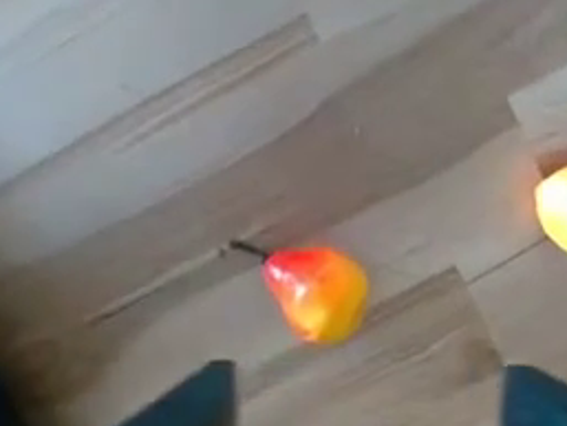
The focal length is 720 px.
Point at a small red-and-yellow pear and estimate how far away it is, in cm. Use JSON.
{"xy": [316, 292], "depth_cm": 22.9}
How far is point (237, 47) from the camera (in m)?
0.24
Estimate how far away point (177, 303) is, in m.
0.26
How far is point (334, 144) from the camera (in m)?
0.25
